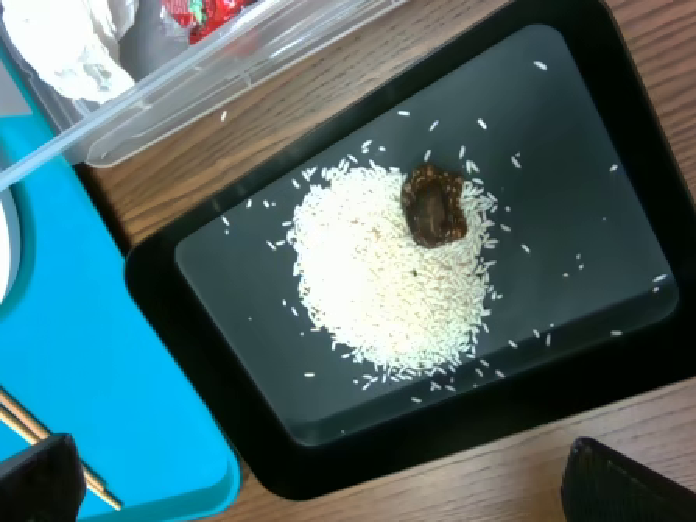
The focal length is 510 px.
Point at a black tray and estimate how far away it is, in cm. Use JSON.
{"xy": [321, 435], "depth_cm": 34.2}
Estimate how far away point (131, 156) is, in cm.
30.9
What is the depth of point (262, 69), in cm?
26.6
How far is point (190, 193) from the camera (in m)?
0.308
